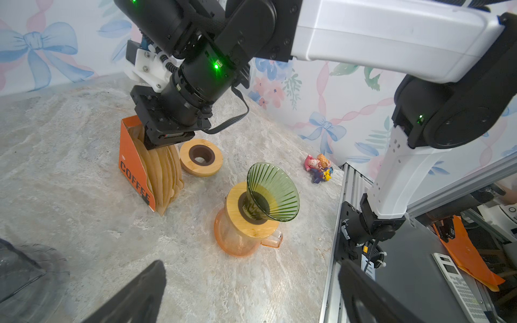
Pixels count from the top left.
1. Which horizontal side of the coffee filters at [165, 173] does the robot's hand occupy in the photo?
Right.
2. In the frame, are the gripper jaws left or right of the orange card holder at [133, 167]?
Right.
